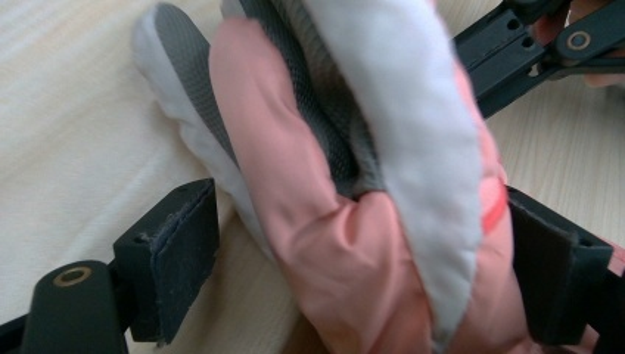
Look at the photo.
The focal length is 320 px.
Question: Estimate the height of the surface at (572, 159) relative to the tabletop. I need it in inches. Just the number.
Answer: 0.0

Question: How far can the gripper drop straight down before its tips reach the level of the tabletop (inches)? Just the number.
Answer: 0.8

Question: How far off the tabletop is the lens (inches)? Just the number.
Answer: 4.8

